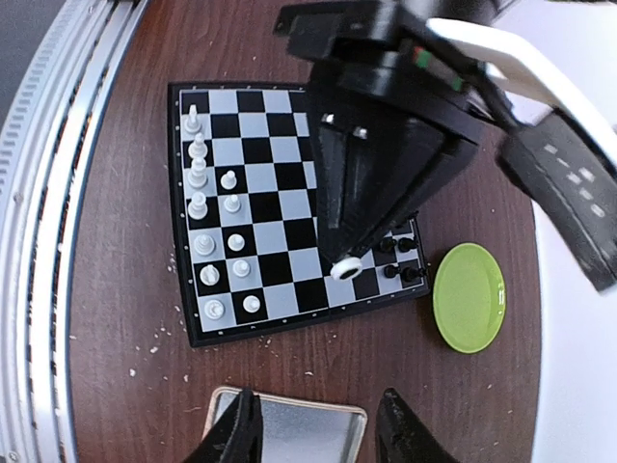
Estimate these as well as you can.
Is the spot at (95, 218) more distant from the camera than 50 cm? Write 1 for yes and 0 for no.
0

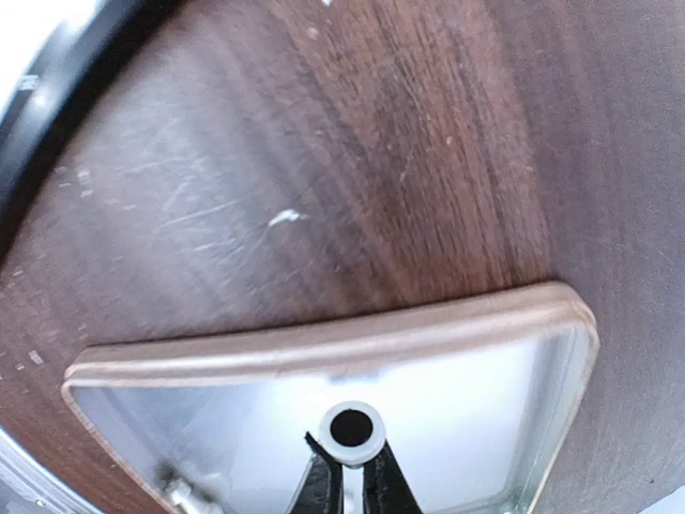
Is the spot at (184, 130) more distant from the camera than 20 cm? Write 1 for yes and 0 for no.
0

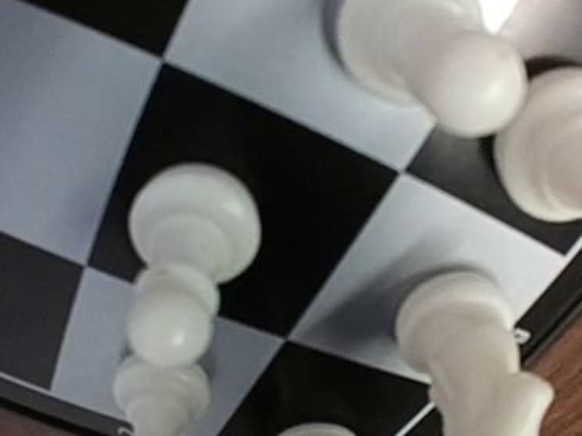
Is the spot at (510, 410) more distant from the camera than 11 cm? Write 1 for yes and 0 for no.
0

